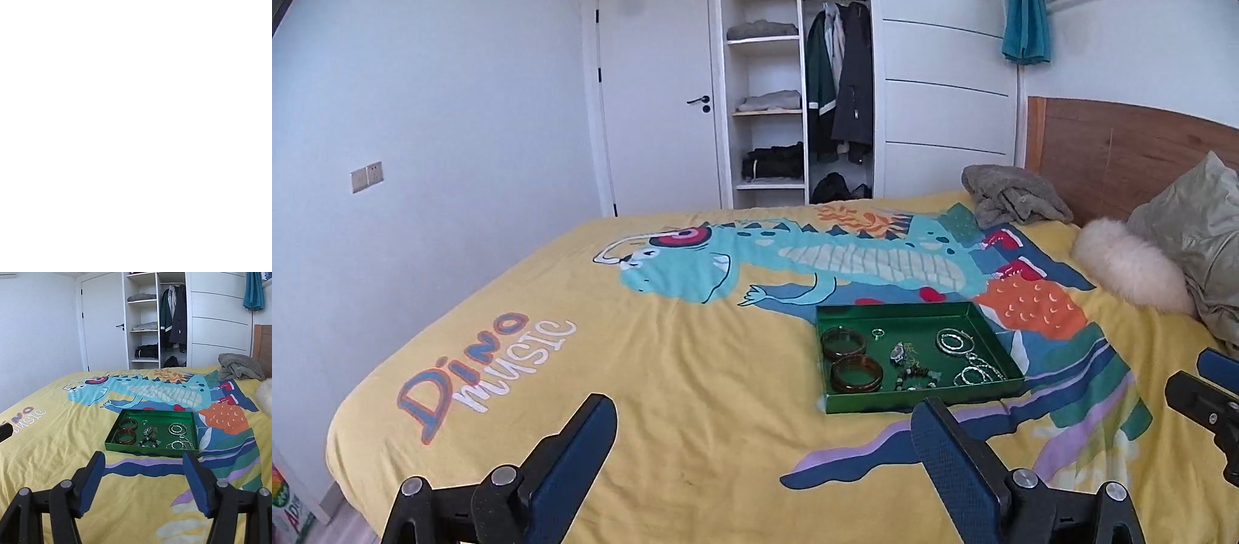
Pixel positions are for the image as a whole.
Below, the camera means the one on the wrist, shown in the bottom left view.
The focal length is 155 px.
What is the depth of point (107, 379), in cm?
115.0
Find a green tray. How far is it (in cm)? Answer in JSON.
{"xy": [148, 447], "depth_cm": 46.0}
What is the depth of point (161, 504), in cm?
32.2
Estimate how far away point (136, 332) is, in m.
1.880
